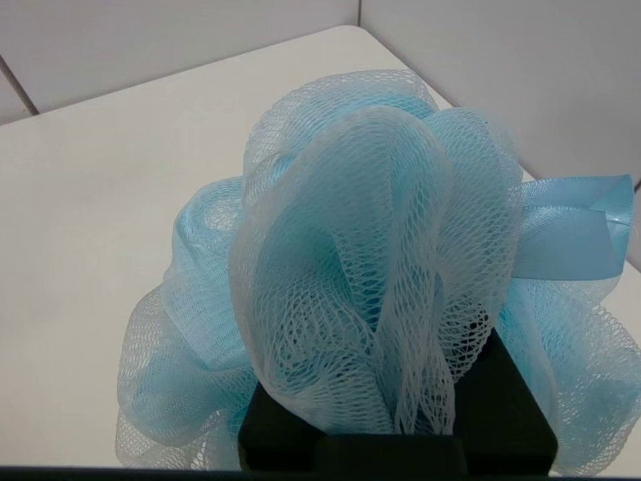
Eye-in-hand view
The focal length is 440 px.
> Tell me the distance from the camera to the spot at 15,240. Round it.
Approx. 38 cm.
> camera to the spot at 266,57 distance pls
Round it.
Approx. 56 cm.
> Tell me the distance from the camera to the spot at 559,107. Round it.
Approx. 37 cm.
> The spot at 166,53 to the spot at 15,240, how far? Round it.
Approx. 27 cm.
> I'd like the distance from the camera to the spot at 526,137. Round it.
Approx. 42 cm.
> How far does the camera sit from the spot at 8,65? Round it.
Approx. 45 cm.
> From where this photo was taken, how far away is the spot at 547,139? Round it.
Approx. 40 cm.
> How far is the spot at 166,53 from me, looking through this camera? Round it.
Approx. 52 cm.
